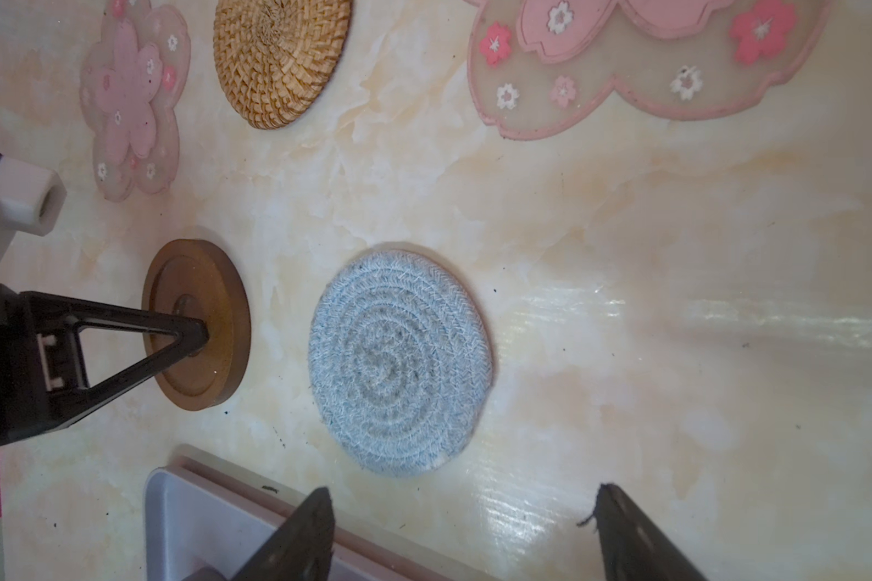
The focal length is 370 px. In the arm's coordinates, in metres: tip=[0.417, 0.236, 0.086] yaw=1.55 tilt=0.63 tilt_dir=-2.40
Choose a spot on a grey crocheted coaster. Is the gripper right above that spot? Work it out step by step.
Grey crocheted coaster: pixel (398, 342)
Going straight down, the gripper lands at: (533, 419)
Gap right in the picture ~ -0.066 m
Gap up in the picture ~ 0.028 m
Picture right, in the arm's axes = (cos(yaw), sin(yaw)) = (cos(1.55), sin(1.55)) = (0.021, 1.000)
Picture up, in the arm's axes = (-sin(yaw), cos(yaw)) = (-1.000, 0.021)
Move = gap right * picture right + gap up * picture up = -0.066 * (0.021, 1.000) + 0.028 * (-1.000, 0.021) = (-0.029, -0.065) m
Target = tip + move = (0.417, 0.236) + (-0.029, -0.065) = (0.388, 0.171) m
Length of the move = sqrt((-0.029)**2 + (-0.065)**2) = 0.071 m
Lined up (within 0.02 m)? 0.071 >= 0.02, so no
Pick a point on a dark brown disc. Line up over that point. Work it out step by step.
Dark brown disc: pixel (193, 285)
Going straight down, the gripper lands at: (533, 419)
Gap right in the picture ~ -0.228 m
Gap up in the picture ~ 0.054 m
Picture right, in the arm's axes = (cos(yaw), sin(yaw)) = (cos(1.55), sin(1.55)) = (0.021, 1.000)
Picture up, in the arm's axes = (-sin(yaw), cos(yaw)) = (-1.000, 0.021)
Move = gap right * picture right + gap up * picture up = -0.228 * (0.021, 1.000) + 0.054 * (-1.000, 0.021) = (-0.059, -0.227) m
Target = tip + move = (0.417, 0.236) + (-0.059, -0.227) = (0.358, 0.009) m
Length of the move = sqrt((-0.059)**2 + (-0.227)**2) = 0.235 m
Lined up before the move (within 0.02 m)? 0.235 >= 0.02, so no
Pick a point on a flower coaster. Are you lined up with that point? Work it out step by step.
Flower coaster: pixel (691, 46)
Going straight down, the gripper lands at: (533, 419)
Gap right in the picture ~ 0.055 m
Gap up in the picture ~ 0.129 m
Picture right, in the arm's axes = (cos(yaw), sin(yaw)) = (cos(1.55), sin(1.55)) = (0.021, 1.000)
Picture up, in the arm's axes = (-sin(yaw), cos(yaw)) = (-1.000, 0.021)
Move = gap right * picture right + gap up * picture up = 0.055 * (0.021, 1.000) + 0.129 * (-1.000, 0.021) = (-0.128, 0.058) m
Target = tip + move = (0.417, 0.236) + (-0.128, 0.058) = (0.289, 0.294) m
Length of the move = sqrt((-0.128)**2 + 0.058**2) = 0.141 m
Lined up (within 0.02 m)? 0.141 >= 0.02, so no
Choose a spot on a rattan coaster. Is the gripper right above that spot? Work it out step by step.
Rattan coaster: pixel (281, 24)
Going straight down, the gripper lands at: (533, 419)
Gap right in the picture ~ -0.139 m
Gap up in the picture ~ 0.188 m
Picture right, in the arm's axes = (cos(yaw), sin(yaw)) = (cos(1.55), sin(1.55)) = (0.021, 1.000)
Picture up, in the arm's axes = (-sin(yaw), cos(yaw)) = (-1.000, 0.021)
Move = gap right * picture right + gap up * picture up = -0.139 * (0.021, 1.000) + 0.188 * (-1.000, 0.021) = (-0.191, -0.135) m
Target = tip + move = (0.417, 0.236) + (-0.191, -0.135) = (0.226, 0.101) m
Length of the move = sqrt((-0.191)**2 + (-0.135)**2) = 0.234 m
Lined up (within 0.02 m)? 0.234 >= 0.02, so no
